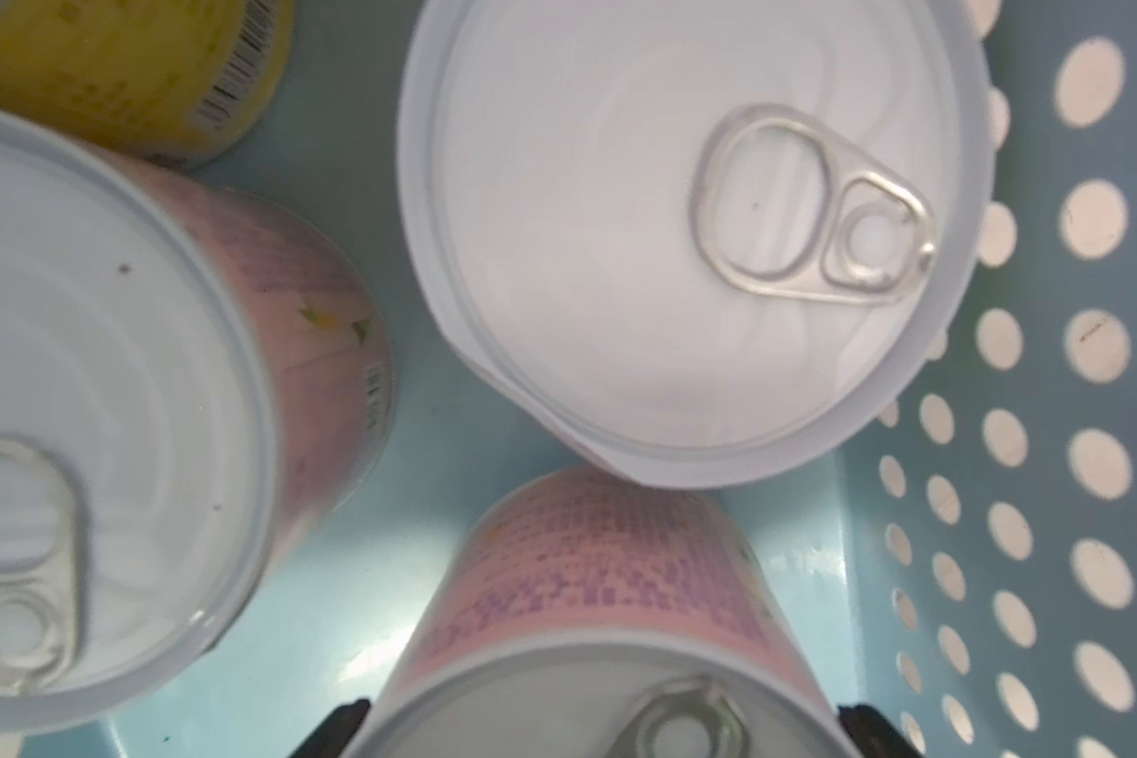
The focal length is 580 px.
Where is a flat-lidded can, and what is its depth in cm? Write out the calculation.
Location: (92, 350)
Endpoints: (93, 149), (93, 716)
Apparent size = 716 - 149 = 567 px
True size ≈ 7.0 cm
Distance from the camera = focal length * true size / apparent size = 580 * 7.0 / 567 = 7.2 cm
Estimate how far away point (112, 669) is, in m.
0.080
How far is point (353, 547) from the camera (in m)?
0.141
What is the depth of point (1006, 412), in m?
0.092
